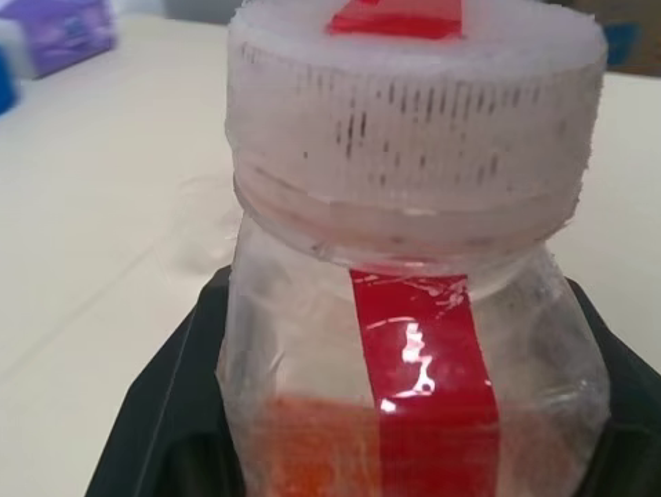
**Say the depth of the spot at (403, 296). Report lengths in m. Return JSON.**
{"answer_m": 0.062}

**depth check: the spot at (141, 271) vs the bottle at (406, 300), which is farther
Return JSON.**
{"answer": "spot at (141, 271)"}

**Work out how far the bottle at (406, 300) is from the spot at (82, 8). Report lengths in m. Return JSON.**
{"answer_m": 0.634}

